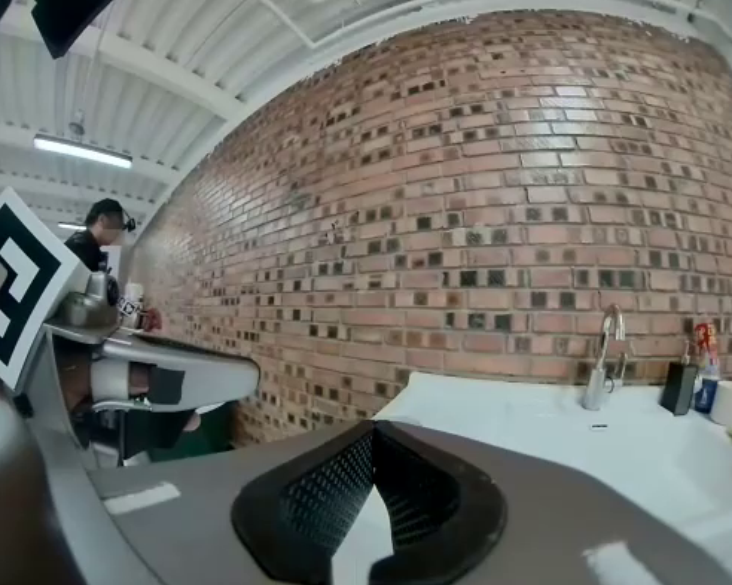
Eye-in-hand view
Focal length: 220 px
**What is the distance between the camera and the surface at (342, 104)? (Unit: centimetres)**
Approximately 92.6 centimetres

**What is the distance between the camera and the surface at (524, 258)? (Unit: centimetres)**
Approximately 53.2 centimetres

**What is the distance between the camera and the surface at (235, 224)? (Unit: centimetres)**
Approximately 125.7 centimetres

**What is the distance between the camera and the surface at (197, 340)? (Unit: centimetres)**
Approximately 145.5 centimetres

